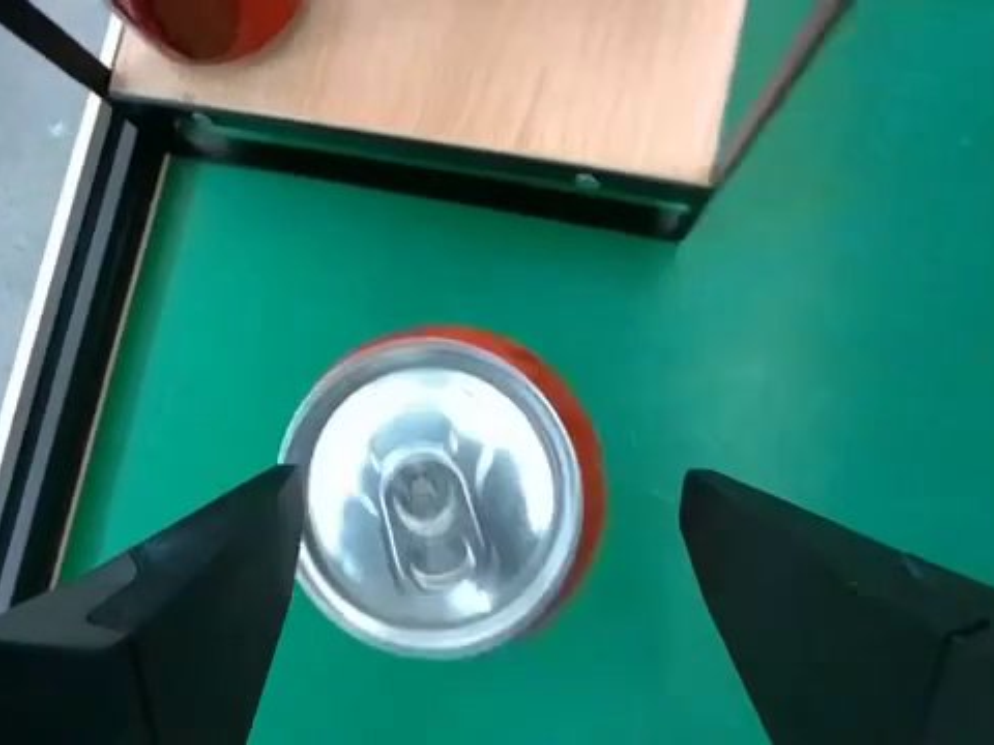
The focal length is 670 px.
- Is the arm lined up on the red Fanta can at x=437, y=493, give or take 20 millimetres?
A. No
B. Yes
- B
